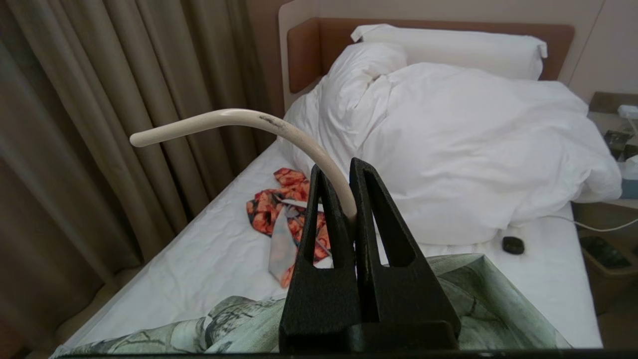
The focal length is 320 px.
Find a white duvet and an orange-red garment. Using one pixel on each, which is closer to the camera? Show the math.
White duvet: pixel (481, 145), depth: about 87.8 cm
Orange-red garment: pixel (264, 207), depth: about 107.8 cm
Compare the depths: 87.8 < 107.8
Answer: white duvet
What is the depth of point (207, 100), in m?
1.74
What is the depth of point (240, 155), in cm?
201.8
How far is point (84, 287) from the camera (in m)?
1.53
